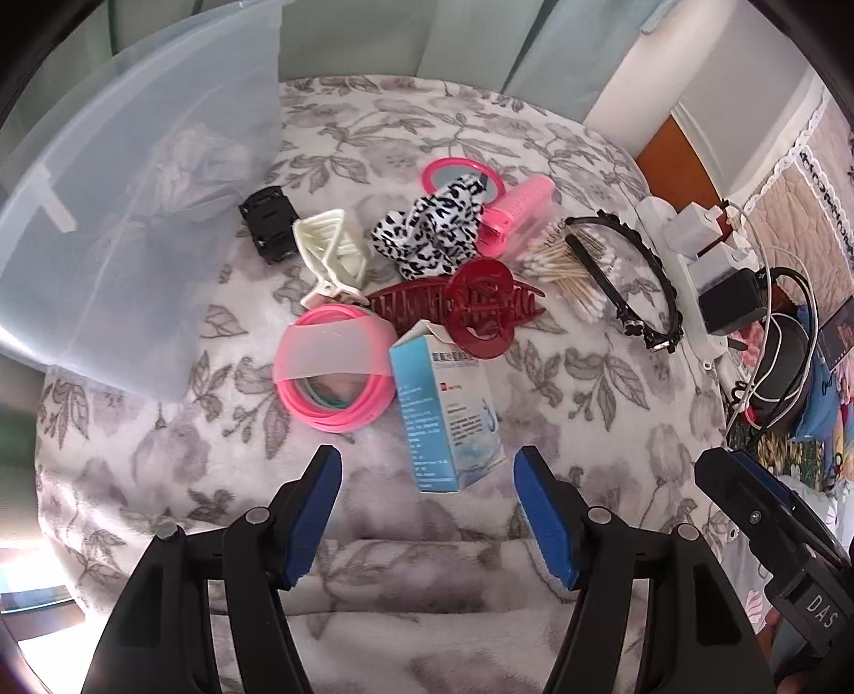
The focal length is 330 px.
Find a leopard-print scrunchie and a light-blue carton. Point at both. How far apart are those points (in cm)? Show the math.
Leopard-print scrunchie: pixel (427, 227), depth ~ 17.8 cm
Light-blue carton: pixel (449, 417), depth ~ 13.8 cm
Difference across the image ~ 10.2 cm
Depth difference = 17.8 - 13.8 = 4.0 cm
Distance = sqrt(difference across the image**2 + depth difference**2) = sqrt(10.2**2 + 4.0**2) = 11.0 cm
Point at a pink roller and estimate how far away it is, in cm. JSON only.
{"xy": [515, 214], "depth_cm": 21.3}
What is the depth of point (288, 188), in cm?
22.2
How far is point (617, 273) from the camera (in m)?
0.21
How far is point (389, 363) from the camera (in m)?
0.16
